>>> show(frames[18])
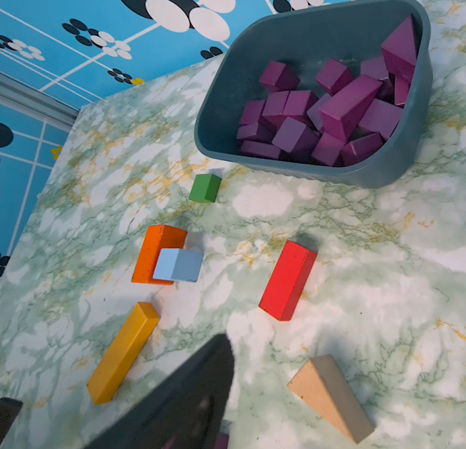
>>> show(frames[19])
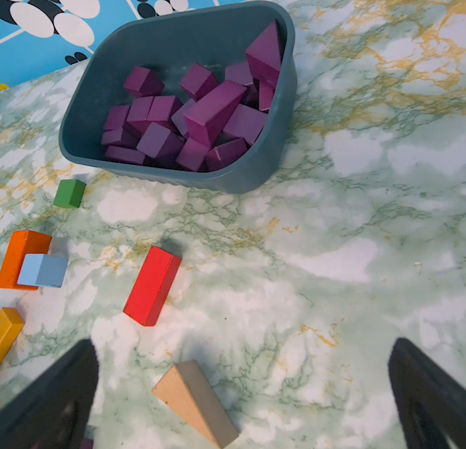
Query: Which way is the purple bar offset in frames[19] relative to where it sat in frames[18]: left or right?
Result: Left
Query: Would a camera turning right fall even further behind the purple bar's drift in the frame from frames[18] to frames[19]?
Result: Yes
